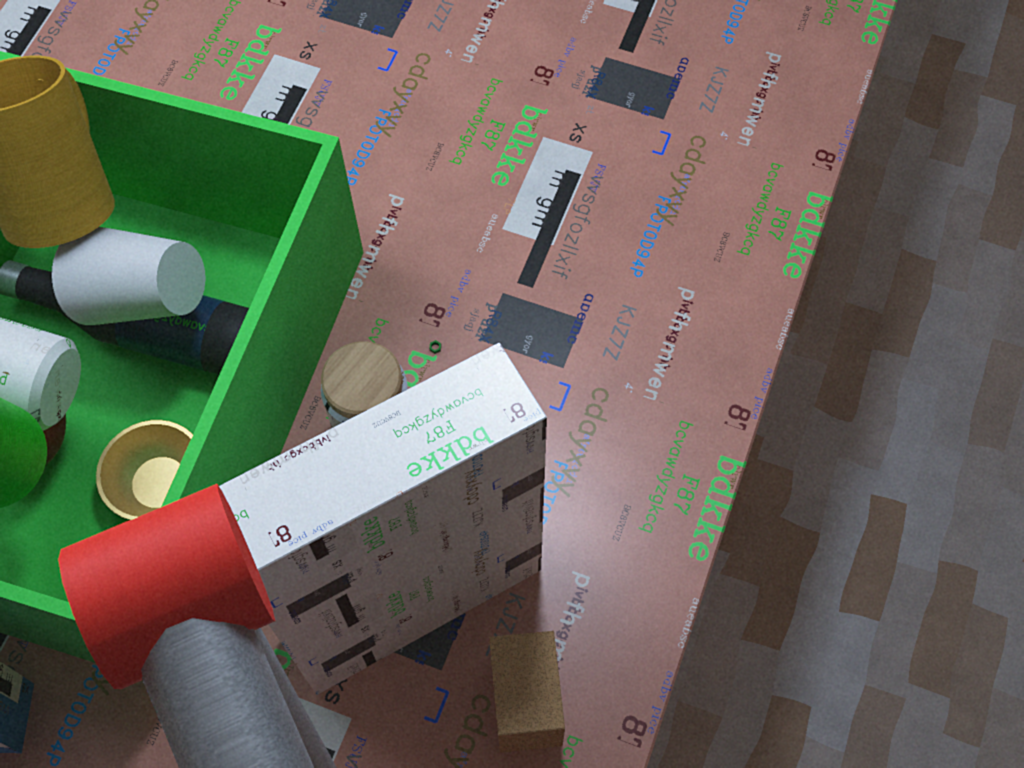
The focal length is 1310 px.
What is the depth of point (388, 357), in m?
0.985
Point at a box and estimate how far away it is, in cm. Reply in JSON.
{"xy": [398, 517], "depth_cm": 76.3}
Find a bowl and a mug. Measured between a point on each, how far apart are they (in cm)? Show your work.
Bowl: at (141, 466), depth ≈ 105.7 cm
Mug: at (47, 156), depth ≈ 93.8 cm
Difference across the image ≈ 23.2 cm
Depth difference = 105.7 − 93.8 = 11.9 cm
Distance = √(difference across the image² + depth difference²) = √(23.2² + 11.9²) = 26.1 cm
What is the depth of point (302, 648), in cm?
87.3
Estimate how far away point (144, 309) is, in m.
0.981
